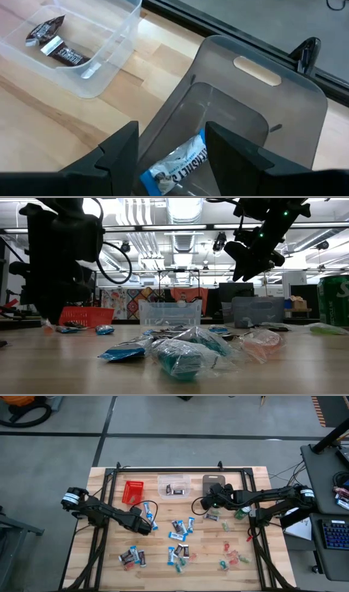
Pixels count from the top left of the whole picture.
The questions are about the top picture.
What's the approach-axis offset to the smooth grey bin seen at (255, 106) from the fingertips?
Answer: 0.145 metres.
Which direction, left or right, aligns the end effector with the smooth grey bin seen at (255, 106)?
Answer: Right.
